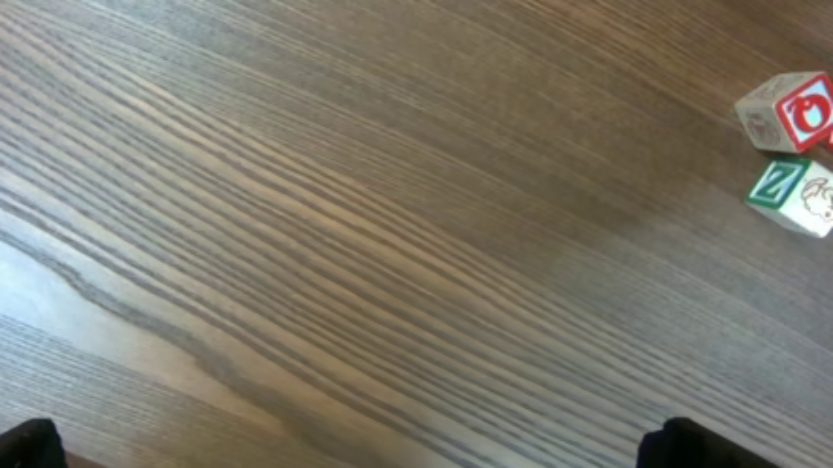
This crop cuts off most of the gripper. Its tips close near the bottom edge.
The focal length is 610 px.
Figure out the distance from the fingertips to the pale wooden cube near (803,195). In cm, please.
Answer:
About 31.3 cm.
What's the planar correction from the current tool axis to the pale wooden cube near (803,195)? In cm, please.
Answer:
Right: 22.3 cm and down: 4.5 cm.
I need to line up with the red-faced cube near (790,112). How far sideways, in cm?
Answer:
Right: 21.1 cm.
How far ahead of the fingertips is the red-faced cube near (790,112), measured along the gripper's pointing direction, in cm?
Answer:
About 22.5 cm.
